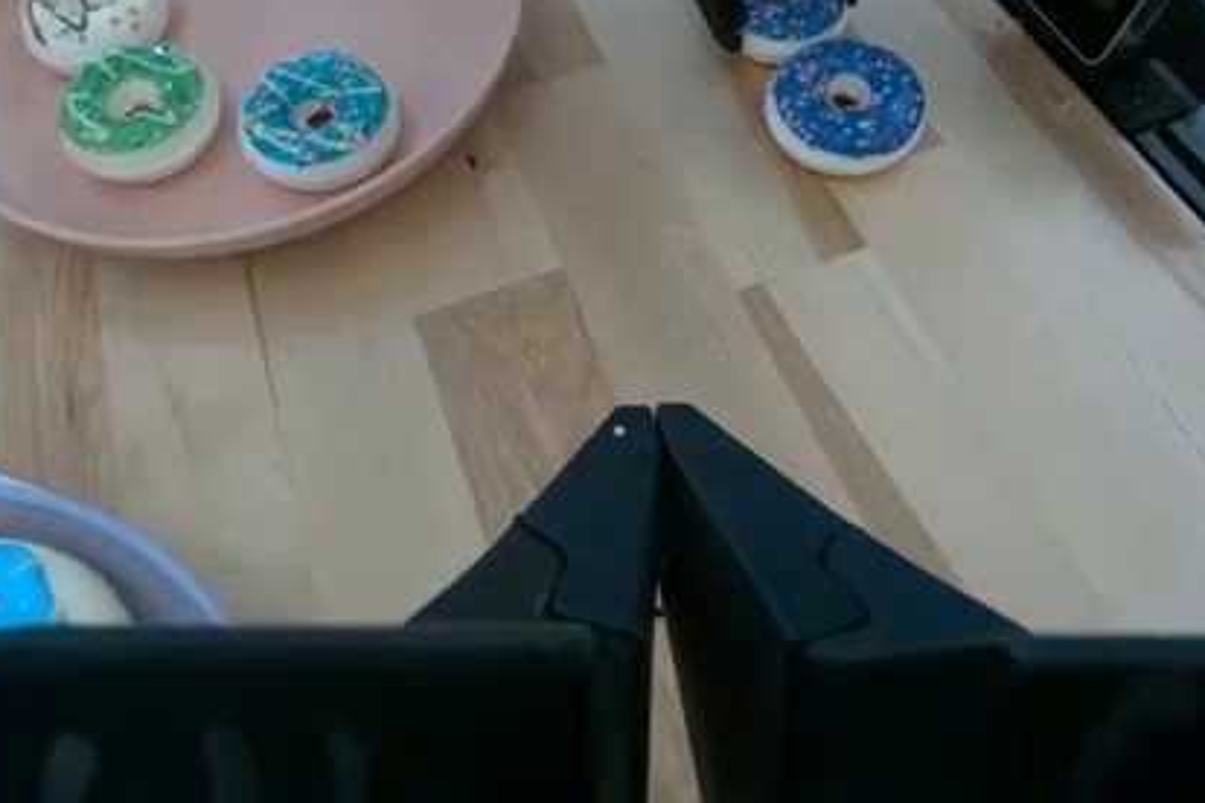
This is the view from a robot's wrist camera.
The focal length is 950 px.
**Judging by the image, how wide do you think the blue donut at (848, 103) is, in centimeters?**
4.7 centimetres.

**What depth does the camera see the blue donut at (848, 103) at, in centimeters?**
29.4 centimetres.

